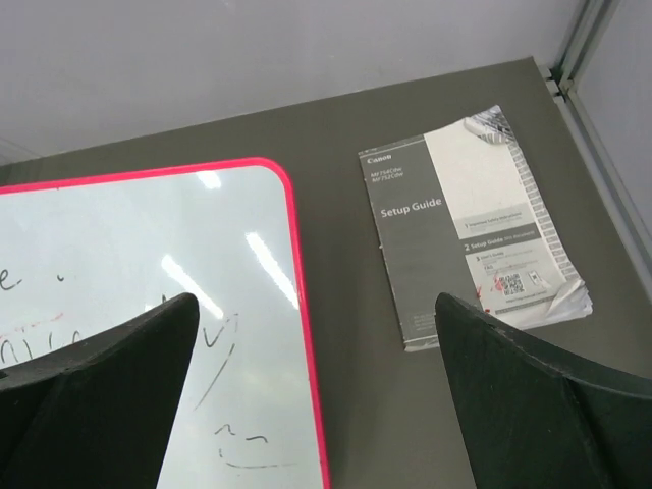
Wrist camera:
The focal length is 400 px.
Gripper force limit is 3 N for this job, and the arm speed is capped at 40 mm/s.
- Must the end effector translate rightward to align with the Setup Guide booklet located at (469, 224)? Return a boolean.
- true
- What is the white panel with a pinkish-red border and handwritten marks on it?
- It looks like a small whiteboard.
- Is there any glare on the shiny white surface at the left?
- Yes, bright streaks of reflected light show on it.
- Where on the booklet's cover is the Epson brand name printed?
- The brand is Canon, not Epson.
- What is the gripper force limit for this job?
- 3 N
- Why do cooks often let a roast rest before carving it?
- Resting helps the meat keep more of its juices when it is cut.
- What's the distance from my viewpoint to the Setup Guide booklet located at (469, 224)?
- Depth: 44.6 cm.
